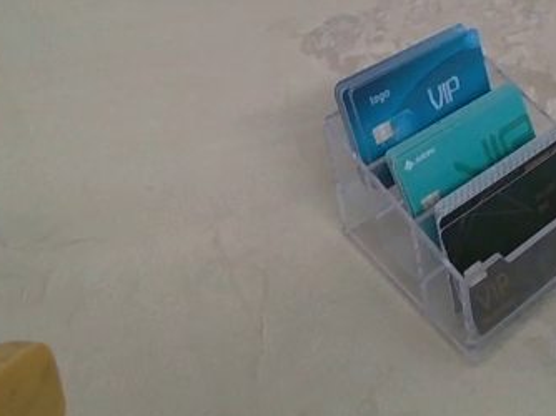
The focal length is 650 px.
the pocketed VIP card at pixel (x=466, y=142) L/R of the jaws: right
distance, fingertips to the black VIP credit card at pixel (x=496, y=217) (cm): 21.4
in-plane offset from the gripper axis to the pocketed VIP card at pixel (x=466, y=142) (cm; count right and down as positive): [4.5, 7.4]
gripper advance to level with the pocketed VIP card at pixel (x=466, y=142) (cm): 21.2
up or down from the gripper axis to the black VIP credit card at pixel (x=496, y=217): down
